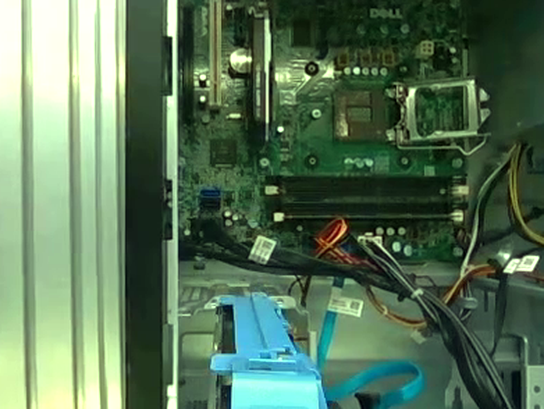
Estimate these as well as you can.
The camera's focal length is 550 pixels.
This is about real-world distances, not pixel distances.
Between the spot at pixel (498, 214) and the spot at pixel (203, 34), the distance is 28.5 cm.
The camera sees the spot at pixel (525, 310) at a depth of 37.6 cm.
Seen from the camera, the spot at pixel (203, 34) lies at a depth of 44.2 cm.
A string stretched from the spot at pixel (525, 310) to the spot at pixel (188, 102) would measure 28.5 cm.
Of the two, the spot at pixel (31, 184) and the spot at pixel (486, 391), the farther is the spot at pixel (31, 184).
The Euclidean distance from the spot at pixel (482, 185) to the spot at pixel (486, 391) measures 18.7 cm.
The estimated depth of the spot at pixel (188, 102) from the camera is 43.9 cm.
